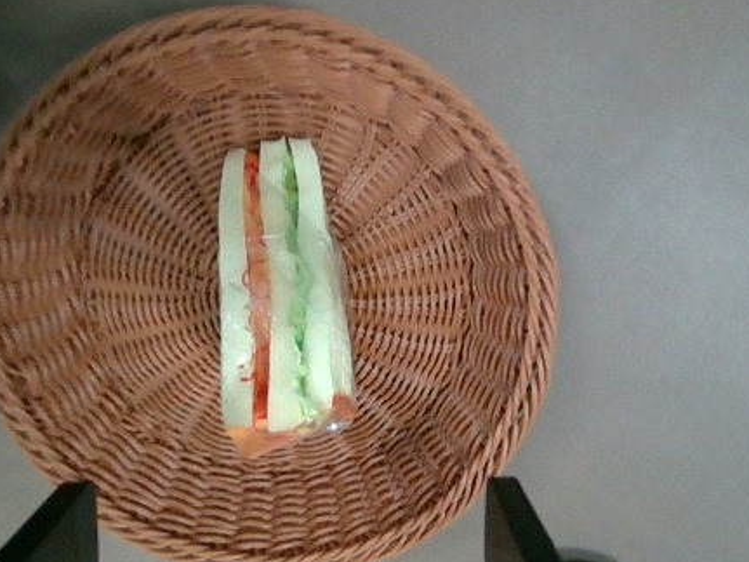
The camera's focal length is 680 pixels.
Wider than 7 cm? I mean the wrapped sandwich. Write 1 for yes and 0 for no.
0
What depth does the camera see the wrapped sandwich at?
Approximately 27.3 cm.
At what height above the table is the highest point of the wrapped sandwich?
Approximately 12.1 cm.
